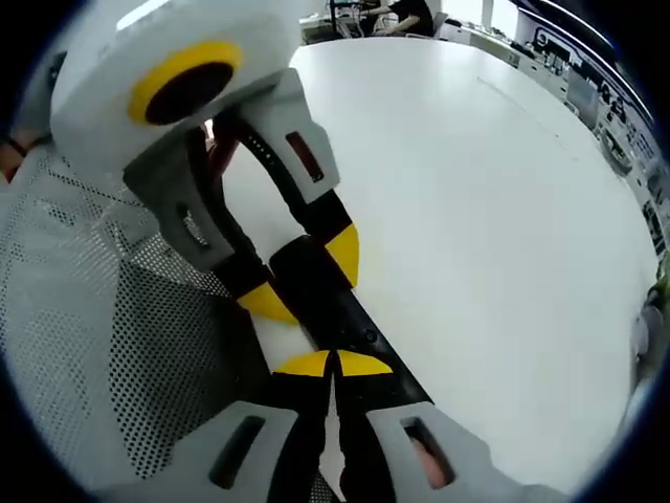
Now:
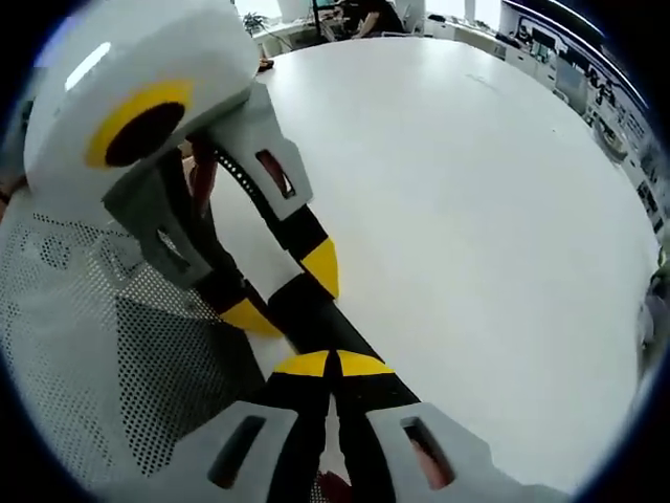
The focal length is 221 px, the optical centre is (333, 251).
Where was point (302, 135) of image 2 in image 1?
[317, 122]
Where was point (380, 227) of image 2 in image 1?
[387, 209]
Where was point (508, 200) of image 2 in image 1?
[511, 198]
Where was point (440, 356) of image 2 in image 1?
[437, 336]
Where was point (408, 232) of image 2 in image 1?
[413, 215]
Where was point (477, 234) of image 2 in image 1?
[479, 224]
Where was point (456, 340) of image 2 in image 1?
[454, 321]
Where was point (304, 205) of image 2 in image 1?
moved
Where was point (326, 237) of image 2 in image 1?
moved
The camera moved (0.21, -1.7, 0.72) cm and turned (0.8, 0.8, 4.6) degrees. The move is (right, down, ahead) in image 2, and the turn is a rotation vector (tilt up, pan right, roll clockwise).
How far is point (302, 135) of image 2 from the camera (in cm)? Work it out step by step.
Same point in image 1: (317, 122)
Lens distortion: too large to triangulate
Estimated depth: about 24.1 cm
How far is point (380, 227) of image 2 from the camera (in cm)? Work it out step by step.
Same point in image 1: (387, 209)
Lens distortion: small
Without the rotation = (387, 209) rotated by (-0.8, -0.8, -4.6) degrees = (380, 208)
Parallax in y = 208 - 227 = -19 px
Pixels from centre = 208 - 251 = -43 px
Depth = (focal length * move down - pixels from centre * move ahead) / parallax = (221 * (-1.7) - (-43) * 0.72) / (-19) = (-375.7 - (-30.96)) / (-19) = -344.74 / (-19) = 18.1 cm
